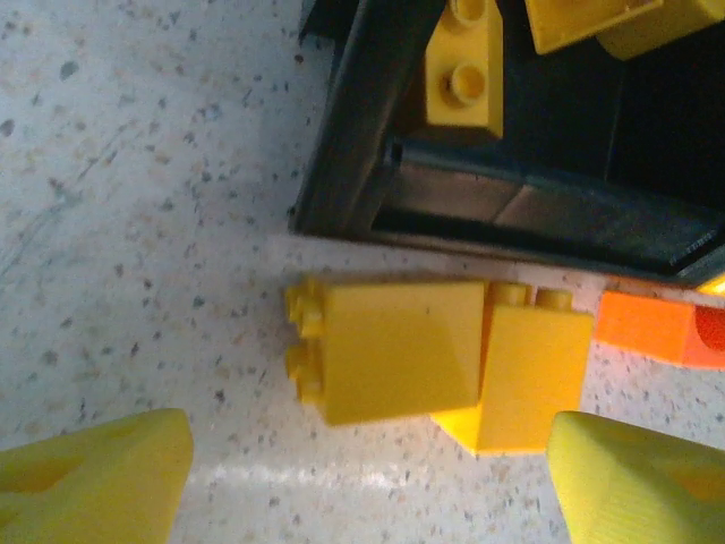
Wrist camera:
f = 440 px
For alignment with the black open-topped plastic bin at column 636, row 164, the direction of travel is right.
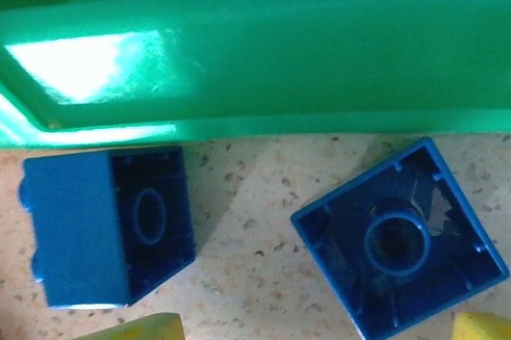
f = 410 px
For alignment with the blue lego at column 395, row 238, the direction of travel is right.
